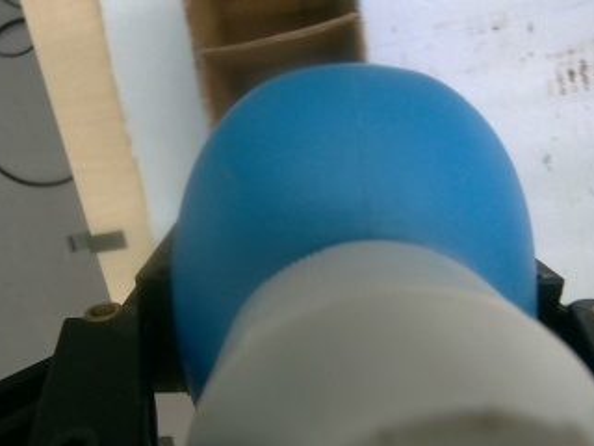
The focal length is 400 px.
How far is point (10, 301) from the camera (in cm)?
122.3
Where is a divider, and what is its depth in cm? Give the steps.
Pixel: (273, 45)
Edges: (195, 62), (361, 30)
Apparent size = √((361 - 195)² + (62 - 30)²) = 169 px
Actual size ≈ 9.9 cm
Distance = focal length · actual size / apparent size = 400 · 9.9 / 169 = 23.4 cm
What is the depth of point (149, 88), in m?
0.411
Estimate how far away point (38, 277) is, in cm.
119.9
